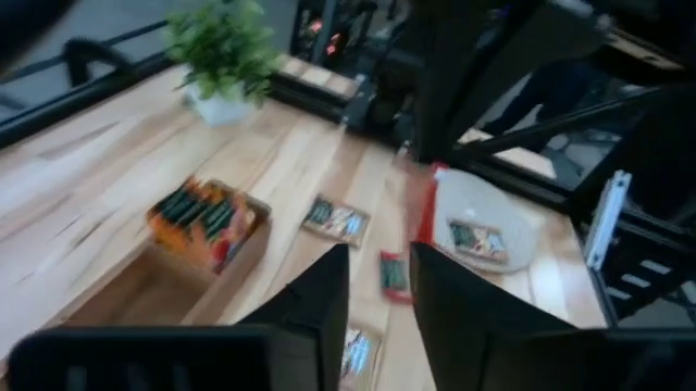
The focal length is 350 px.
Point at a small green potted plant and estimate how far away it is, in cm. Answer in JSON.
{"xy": [219, 36], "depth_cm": 44.2}
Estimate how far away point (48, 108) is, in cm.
42.0
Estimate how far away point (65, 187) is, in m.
0.362
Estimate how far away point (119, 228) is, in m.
0.346
